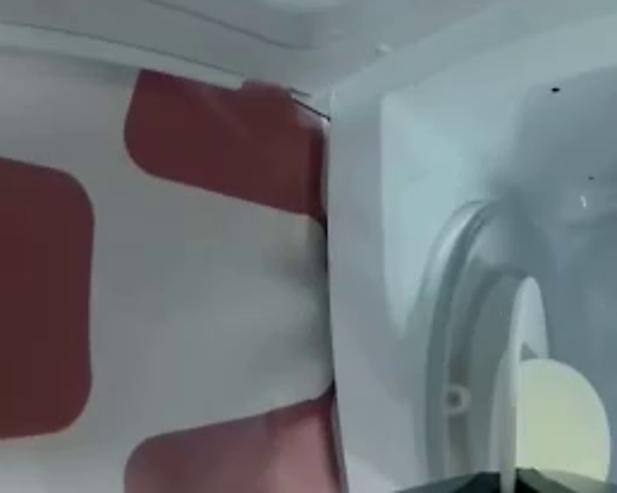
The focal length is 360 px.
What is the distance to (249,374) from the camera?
134mm

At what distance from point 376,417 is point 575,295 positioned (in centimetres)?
26.7

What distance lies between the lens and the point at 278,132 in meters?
0.165

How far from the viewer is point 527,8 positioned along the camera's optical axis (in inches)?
3.40

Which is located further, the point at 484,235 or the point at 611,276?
the point at 611,276

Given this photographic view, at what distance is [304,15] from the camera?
0.105m

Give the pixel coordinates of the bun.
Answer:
(567, 415)

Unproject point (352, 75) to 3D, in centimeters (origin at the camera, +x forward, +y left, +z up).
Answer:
(13.8, -1.3, 6.5)

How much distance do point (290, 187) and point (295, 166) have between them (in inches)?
0.43

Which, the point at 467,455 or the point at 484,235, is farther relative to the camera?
the point at 484,235

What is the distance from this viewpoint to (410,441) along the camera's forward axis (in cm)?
10.7

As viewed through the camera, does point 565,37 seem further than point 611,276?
No

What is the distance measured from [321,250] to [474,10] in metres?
0.112

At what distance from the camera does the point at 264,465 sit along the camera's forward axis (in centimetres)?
12.6

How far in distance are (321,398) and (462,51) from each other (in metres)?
0.142

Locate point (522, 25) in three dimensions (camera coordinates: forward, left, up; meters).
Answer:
(0.093, -0.058, 0.073)

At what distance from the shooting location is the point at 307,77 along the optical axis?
0.141 meters

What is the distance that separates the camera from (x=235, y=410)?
0.127 meters
